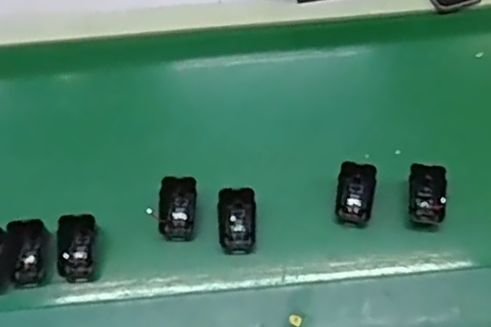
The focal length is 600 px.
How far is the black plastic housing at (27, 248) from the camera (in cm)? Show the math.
Endpoints: (26, 219), (31, 286)
Real span ~ 7.8 cm
Span in the image = sqrt((31 - 26)**2 + (286 - 219)**2) = 67 px
Depth = focal length * real span / span in the image = 600 * 7.8 / 67 = 69.9 cm
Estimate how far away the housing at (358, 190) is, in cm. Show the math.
Endpoints: (360, 163), (352, 224)
Real span ~ 7.4 cm
Span in the image = sqrt((360 - 352)**2 + (224 - 163)**2) = 62 px
Depth = focal length * real span / span in the image = 600 * 7.4 / 62 = 71.6 cm
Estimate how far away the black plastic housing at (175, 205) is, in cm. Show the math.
Endpoints: (178, 177), (175, 240)
Real span ~ 7.7 cm
Span in the image = sqrt((178 - 175)**2 + (240 - 177)**2) = 63 px
Depth = focal length * real span / span in the image = 600 * 7.7 / 63 = 73.3 cm
